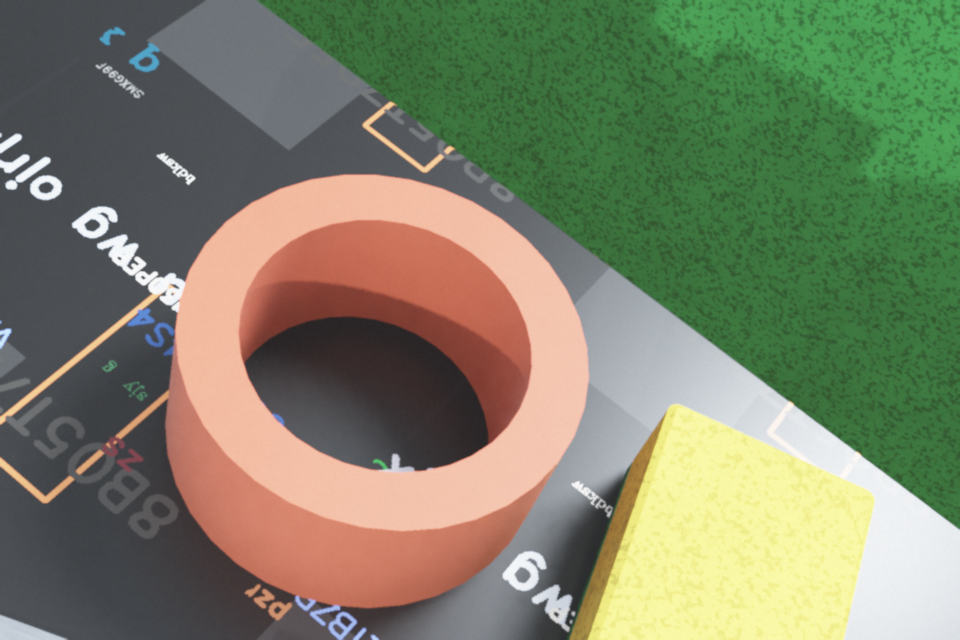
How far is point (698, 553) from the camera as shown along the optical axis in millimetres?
367

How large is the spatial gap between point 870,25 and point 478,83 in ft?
0.785

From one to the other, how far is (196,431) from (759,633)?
0.147 m

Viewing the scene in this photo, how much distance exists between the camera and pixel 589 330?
0.447m

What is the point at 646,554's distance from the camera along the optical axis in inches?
14.30

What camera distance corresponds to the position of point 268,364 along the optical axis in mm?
414

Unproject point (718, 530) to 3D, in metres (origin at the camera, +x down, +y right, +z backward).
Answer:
(0.054, 0.061, -0.372)

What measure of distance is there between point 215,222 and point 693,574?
7.03 inches

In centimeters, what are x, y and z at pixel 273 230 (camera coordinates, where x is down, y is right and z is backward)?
(-2.4, -5.4, -38.1)

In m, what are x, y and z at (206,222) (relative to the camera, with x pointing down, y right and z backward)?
(-0.029, -0.082, -0.436)

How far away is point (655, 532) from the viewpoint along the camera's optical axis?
0.367 meters

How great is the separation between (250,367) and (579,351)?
0.097 m

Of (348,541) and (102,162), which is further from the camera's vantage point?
(102,162)

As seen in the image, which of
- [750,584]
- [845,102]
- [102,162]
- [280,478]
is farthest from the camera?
[845,102]

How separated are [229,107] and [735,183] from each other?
327 millimetres

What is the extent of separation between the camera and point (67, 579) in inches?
14.43

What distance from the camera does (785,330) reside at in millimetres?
758

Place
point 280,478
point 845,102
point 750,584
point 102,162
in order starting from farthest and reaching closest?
point 845,102
point 102,162
point 750,584
point 280,478

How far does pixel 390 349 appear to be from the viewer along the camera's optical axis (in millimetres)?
427

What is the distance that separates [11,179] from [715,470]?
0.221 meters

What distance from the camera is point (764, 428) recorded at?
1.451 feet

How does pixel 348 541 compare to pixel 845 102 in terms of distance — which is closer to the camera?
pixel 348 541
